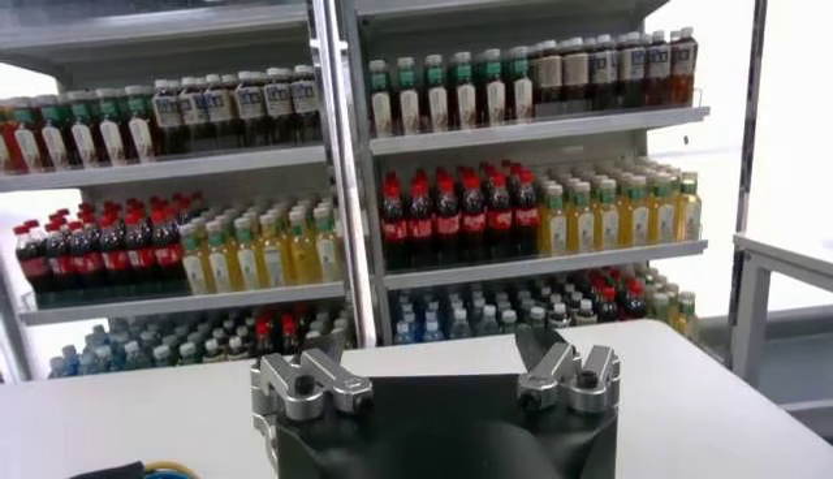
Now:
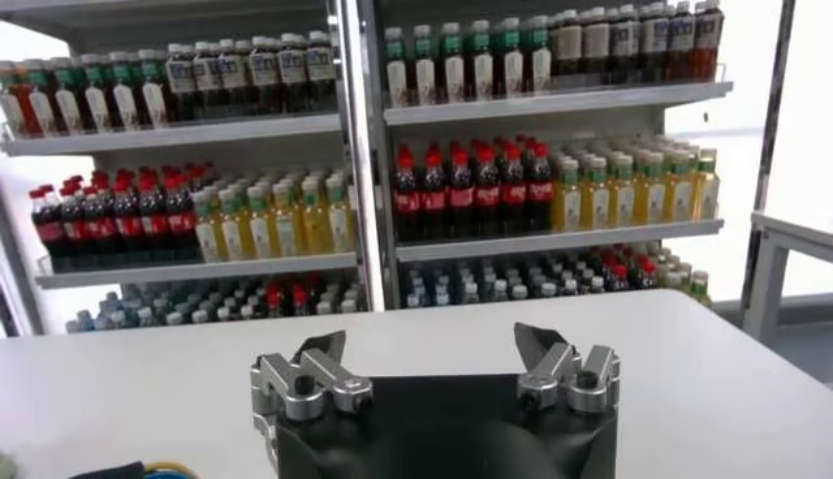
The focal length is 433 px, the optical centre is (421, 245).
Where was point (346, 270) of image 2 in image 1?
[335, 299]
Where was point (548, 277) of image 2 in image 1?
[537, 301]
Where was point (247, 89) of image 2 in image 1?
[234, 122]
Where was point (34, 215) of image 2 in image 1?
[18, 251]
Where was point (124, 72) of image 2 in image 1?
[110, 108]
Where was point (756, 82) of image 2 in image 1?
[734, 104]
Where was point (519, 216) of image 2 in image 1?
[506, 242]
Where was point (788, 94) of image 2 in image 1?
[764, 114]
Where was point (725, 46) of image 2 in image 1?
[700, 72]
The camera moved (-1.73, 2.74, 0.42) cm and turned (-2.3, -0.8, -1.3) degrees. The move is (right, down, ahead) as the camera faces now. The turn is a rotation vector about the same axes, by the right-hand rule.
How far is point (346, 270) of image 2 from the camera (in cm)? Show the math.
In image 1: (335, 299)
Lens distortion: small
Corrected for the turn = (335, 299) rotated by (2.3, 0.8, 1.3) degrees = (341, 279)
Disparity in y = 279 - 270 = 9 px, too small to triangulate
Depth by eye: about 138.1 cm
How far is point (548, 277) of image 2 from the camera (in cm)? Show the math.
In image 1: (537, 301)
Lens distortion: small
Corrected for the turn = (537, 301) rotated by (2.3, 0.8, 1.3) degrees = (542, 286)
Disparity in y = 286 - 277 = 9 px, too small to triangulate
Depth by eye: about 126.0 cm
